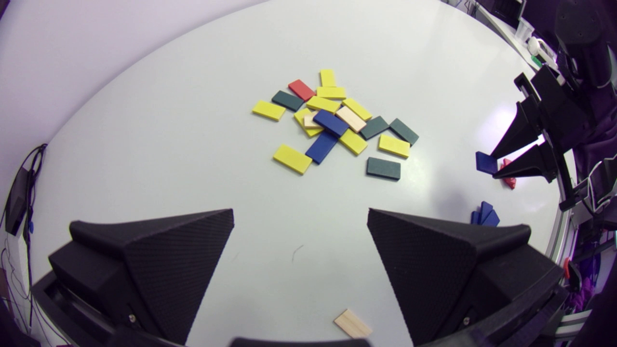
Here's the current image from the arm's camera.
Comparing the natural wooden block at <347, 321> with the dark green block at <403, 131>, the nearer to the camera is the natural wooden block.
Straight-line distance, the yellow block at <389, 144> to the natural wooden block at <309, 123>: 10.4 cm.
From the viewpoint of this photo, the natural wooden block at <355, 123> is 26.9 cm away.
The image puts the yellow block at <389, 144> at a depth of 25.9 cm.
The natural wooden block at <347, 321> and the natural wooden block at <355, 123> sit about 23.0 cm from each other.
